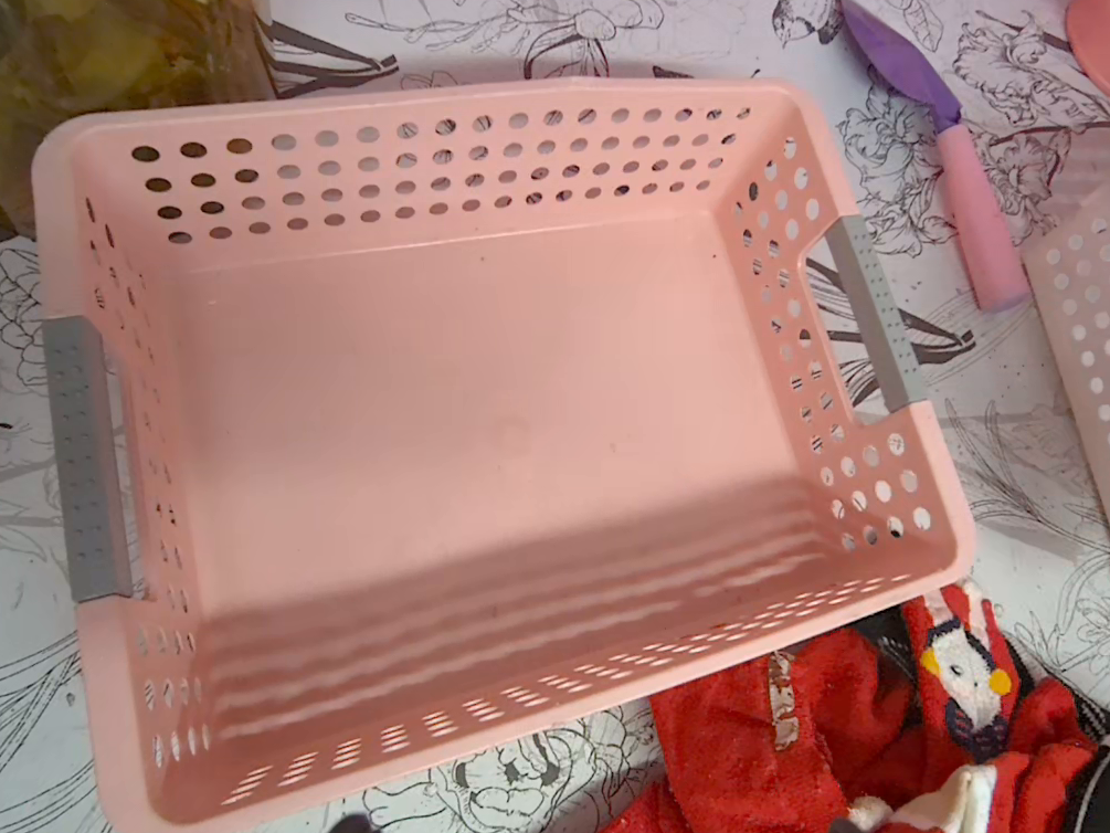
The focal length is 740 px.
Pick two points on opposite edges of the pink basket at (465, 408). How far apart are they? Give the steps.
Real size ≈ 29.2 cm
Edges: (62, 491), (914, 371)
Size in pixels = sqrt((914 - 62)^2 + (491 - 371)^2) = 860 px
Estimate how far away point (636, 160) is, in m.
0.34
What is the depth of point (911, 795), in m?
0.28
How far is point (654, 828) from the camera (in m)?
0.28
